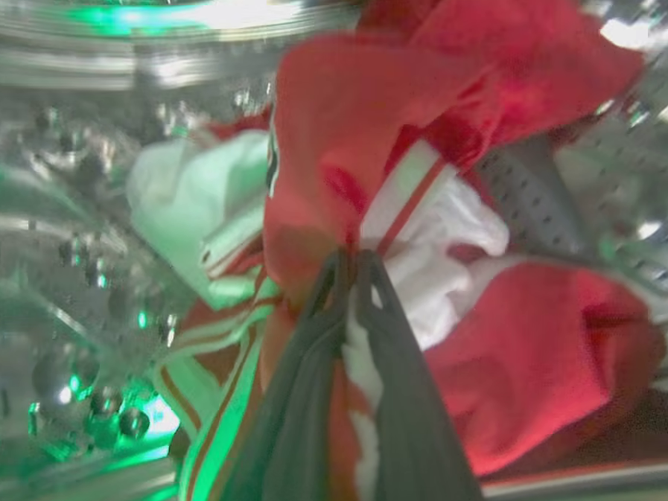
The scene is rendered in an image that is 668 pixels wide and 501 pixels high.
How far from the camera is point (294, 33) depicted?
0.920 feet

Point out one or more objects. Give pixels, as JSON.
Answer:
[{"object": "red jersey clothes", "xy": [363, 122]}]

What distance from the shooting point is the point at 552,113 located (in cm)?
18.8

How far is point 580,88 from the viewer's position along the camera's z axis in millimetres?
186

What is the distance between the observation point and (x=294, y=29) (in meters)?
0.28

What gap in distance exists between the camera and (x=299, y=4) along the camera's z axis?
0.915 feet
